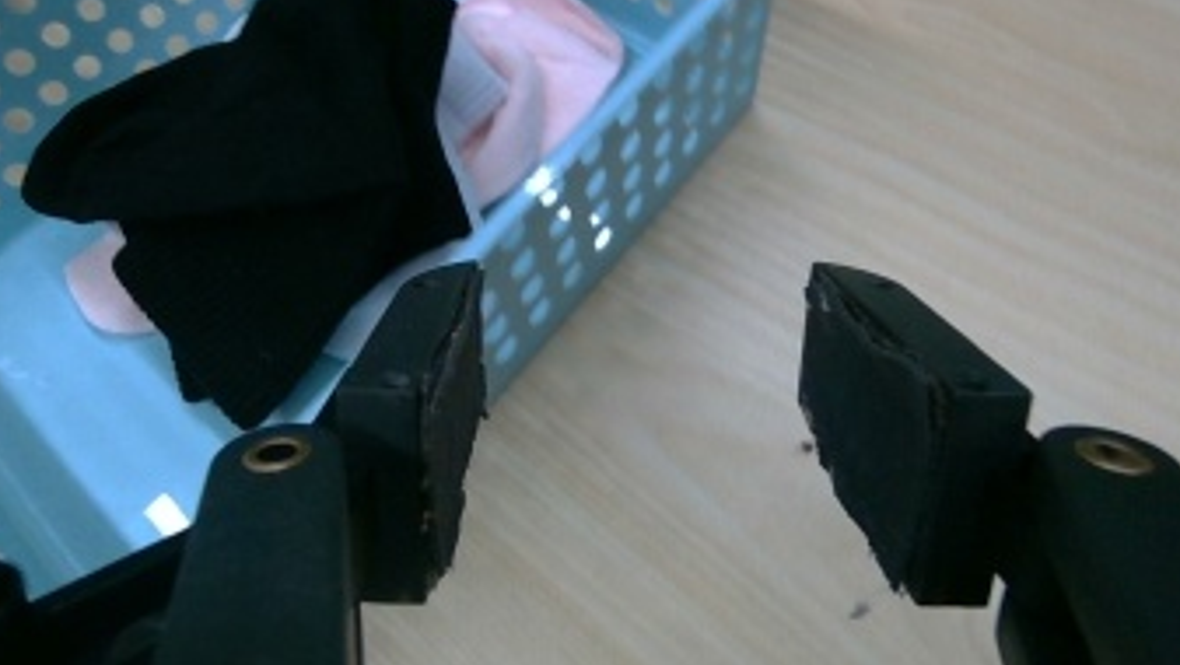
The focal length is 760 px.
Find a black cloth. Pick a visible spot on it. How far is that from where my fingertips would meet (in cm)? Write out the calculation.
Where the fingertips would meet: at (636, 316), depth ≈ 11.2 cm
Black cloth: at (253, 155), depth ≈ 23.5 cm
Forward = object depth - fingertip depth = 23.5 - 11.2 = 12.3 cm
Right of the fingertips ≈ -10.8 cm
Down from the fingertips ≈ -4.3 cm
Distance = √(forward² + right² + down²) = √(12.3² + (-10.8)² + (-4.3)²) = 16.9 cm
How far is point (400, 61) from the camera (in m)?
0.228
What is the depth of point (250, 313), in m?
0.231
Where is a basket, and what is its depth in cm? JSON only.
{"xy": [22, 439], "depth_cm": 25.0}
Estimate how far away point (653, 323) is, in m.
0.242
